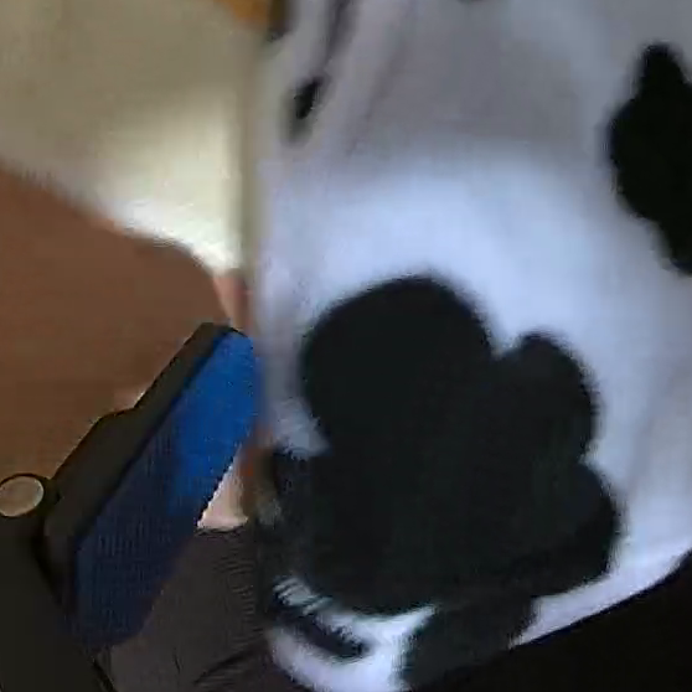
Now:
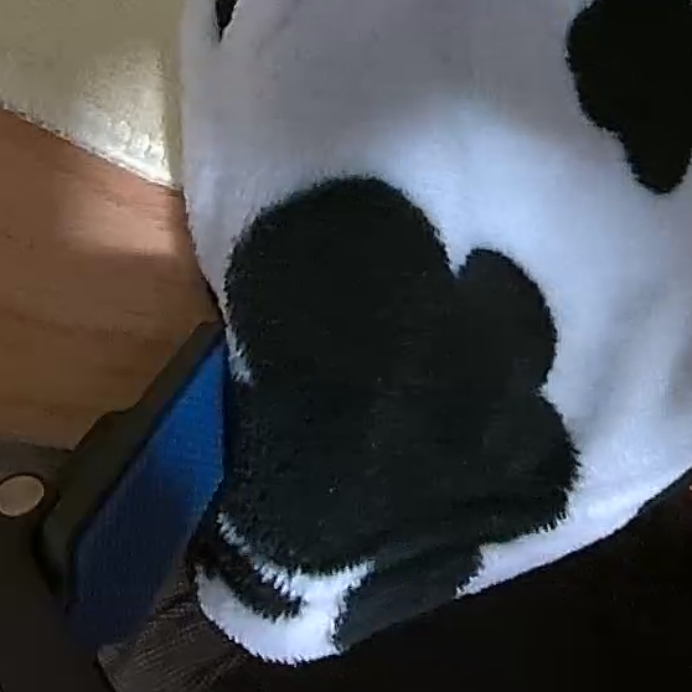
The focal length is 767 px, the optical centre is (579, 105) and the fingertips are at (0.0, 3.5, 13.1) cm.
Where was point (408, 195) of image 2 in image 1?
[465, 287]
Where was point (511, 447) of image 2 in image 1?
[558, 508]
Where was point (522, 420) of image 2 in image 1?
[567, 485]
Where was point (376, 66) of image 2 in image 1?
[436, 173]
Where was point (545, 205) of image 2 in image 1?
[586, 291]
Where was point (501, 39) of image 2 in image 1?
[546, 142]
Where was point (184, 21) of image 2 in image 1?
[255, 131]
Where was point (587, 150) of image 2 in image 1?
[623, 239]
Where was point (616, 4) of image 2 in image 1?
[647, 102]
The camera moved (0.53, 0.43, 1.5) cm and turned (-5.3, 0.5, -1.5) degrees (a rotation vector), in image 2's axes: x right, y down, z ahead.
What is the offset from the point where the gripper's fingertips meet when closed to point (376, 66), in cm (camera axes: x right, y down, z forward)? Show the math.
In image 1: (436, 173)
Lens distortion: small
With the camera's turn undone = (436, 173) rotated by (5.3, -0.5, 1.5) degrees = (429, 98)
Parallax in x = 429 - 376 = 53 px
Pixels from centre = 429 - 579 = -150 px
Depth = (focal length · move right - pixels from centre · move ahead) / parallax = (767 · 0.53 - (-150) · 1.5) / 53 = (406.51 - (-225)) / 53 = 631.51 / 53 = 11.9 cm
Right of the camera = (x - centre x) · depth / focal length = (376 - 579) · 11.9 / 767 = -3.1 cm
Down from the camera = (y - centre y) · depth / focal length = (66 - 105) · 11.9 / 767 = -0.6 cm
From the fingertips = (right, down, depth) - fingertips = (-3.1, -0.6, 11.9) - (0.0, 3.5, 13.1) = (-3.1, -4.1, -1.2) cm
Between the fingers? no
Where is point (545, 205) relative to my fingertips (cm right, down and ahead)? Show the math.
In image 1: (586, 291)
Lens distortion: small
With the camera's turn undone = (586, 291) rotated by (5.3, -0.5, 1.5) degrees = (575, 217)
Parallax in x = 575 - 545 = 30 px
Pixels from centre = 575 - 579 = -4 px
Depth = (focal length · move right - pixels from centre · move ahead) / parallax = (767 · 0.53 - (-4) · 1.5) / 30 = (406.51 - (-6)) / 30 = 412.51 / 30 = 13.8 cm
Right of the camera = (x - centre x) · depth / focal length = (545 - 579) · 13.8 / 767 = -0.6 cm
Down from the camera = (y - centre y) · depth / focal length = (205 - 105) · 13.8 / 767 = 1.8 cm
From the fingertips = (right, down, depth) - fingertips = (-0.6, 1.8, 13.8) - (0.0, 3.5, 13.1) = (-0.6, -1.7, 0.7) cm
Between the fingers? maybe
